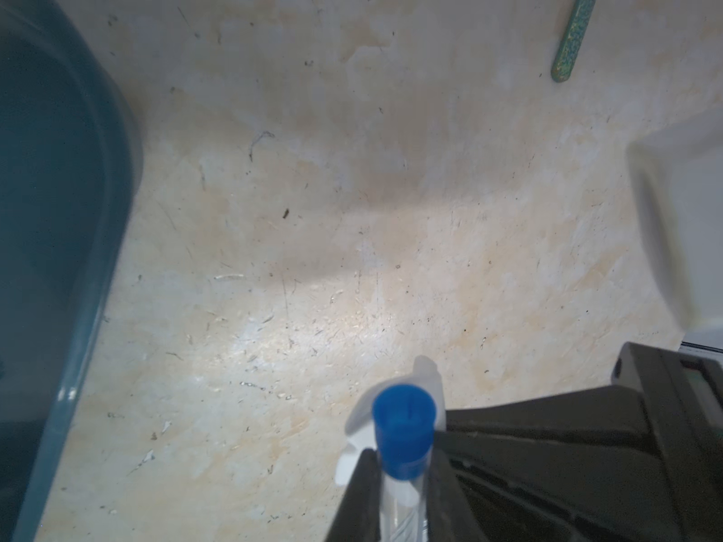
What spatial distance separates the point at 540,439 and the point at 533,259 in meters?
0.20

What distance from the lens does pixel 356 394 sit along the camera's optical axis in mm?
229

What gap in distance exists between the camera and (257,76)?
0.15m

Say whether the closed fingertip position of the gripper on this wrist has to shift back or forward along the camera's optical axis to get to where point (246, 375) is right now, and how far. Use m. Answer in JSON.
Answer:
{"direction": "forward", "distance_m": 0.104}

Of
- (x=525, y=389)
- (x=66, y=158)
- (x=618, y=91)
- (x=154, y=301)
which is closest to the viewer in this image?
(x=66, y=158)

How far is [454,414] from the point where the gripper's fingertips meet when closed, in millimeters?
23

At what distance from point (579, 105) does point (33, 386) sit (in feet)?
1.17

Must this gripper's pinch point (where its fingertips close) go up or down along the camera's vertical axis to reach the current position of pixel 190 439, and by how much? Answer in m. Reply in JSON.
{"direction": "down", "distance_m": 0.043}

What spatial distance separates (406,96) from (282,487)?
0.882 ft

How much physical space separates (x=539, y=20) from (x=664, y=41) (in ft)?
0.43

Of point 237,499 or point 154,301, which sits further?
point 237,499

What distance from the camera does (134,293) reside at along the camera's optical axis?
16.2cm

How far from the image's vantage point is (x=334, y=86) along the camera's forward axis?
161 millimetres

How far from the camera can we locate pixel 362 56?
0.16 metres

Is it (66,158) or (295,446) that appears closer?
(66,158)

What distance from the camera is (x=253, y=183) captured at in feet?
0.54

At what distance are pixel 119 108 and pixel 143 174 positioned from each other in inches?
0.95

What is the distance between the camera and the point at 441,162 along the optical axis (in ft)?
0.63

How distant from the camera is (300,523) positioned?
25.3 centimetres

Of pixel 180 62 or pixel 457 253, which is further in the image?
pixel 457 253

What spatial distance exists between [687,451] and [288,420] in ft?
0.68

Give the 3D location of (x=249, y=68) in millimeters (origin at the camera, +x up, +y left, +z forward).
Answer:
(85, 49, 149)

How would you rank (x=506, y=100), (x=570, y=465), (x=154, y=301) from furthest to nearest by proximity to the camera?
(x=506, y=100)
(x=154, y=301)
(x=570, y=465)

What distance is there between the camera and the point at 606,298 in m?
0.30

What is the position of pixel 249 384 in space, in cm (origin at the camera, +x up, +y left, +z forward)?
(-6.8, 7.0, 19.8)

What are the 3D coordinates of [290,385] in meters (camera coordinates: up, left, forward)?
(-0.073, 0.046, 0.208)

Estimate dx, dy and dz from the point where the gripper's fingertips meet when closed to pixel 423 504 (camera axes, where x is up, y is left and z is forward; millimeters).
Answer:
(-7, -7, -10)
